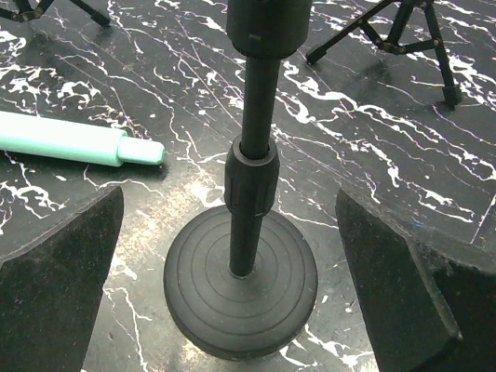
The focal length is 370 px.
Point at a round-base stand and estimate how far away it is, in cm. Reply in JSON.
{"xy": [237, 318], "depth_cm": 23.6}
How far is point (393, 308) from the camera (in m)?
0.10
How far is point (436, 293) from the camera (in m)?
0.08
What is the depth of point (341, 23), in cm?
46.9
